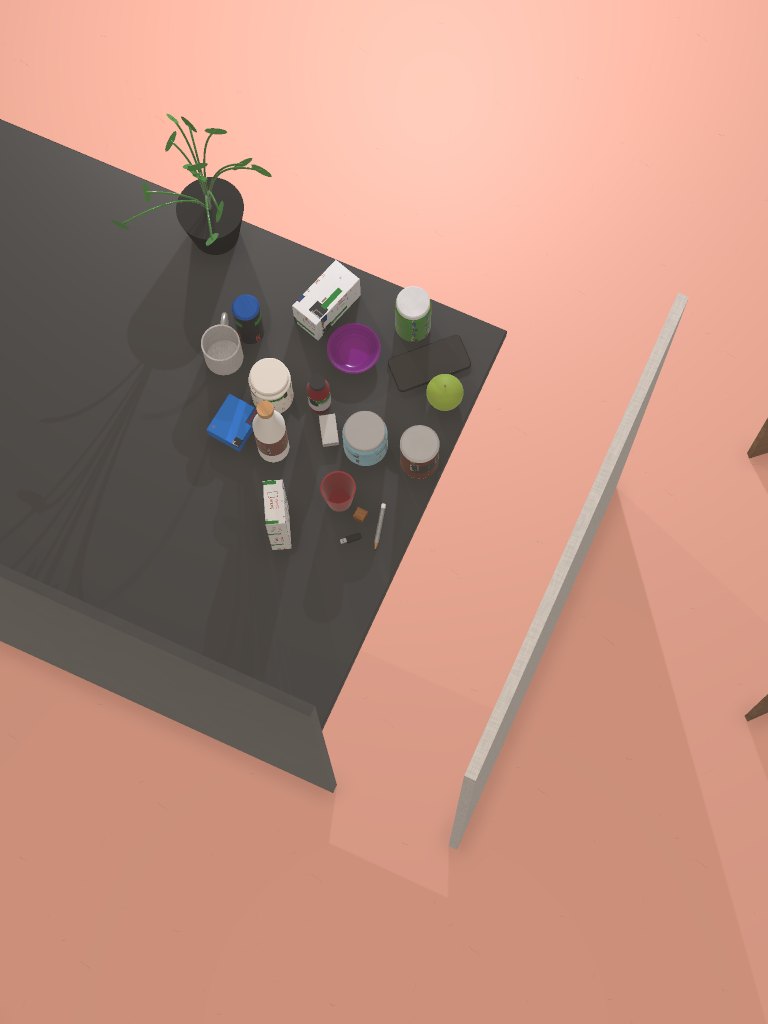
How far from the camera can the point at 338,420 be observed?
3.582 metres

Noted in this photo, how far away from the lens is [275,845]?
13.243ft

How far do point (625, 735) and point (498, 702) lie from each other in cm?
118.9

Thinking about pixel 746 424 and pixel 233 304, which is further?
pixel 746 424

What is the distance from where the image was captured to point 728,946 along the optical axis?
396.8cm

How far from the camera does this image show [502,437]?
4282 mm

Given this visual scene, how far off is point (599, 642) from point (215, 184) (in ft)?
4.422

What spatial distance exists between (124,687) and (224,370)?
76.9 cm

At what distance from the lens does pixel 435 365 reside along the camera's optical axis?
11.817 feet

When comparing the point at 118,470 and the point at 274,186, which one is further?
the point at 274,186

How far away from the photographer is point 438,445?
11.329 feet

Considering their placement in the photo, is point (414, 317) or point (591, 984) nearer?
point (414, 317)

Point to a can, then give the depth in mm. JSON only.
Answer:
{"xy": [419, 451], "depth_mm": 3448}

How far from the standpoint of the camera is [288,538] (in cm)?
344.2

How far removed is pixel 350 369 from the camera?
3.598 m

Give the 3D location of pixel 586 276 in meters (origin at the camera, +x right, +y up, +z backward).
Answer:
(0.478, 0.556, -4.388)

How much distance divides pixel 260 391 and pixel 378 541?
1.178 feet

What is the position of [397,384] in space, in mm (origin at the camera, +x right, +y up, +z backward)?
(26, 246, -3592)
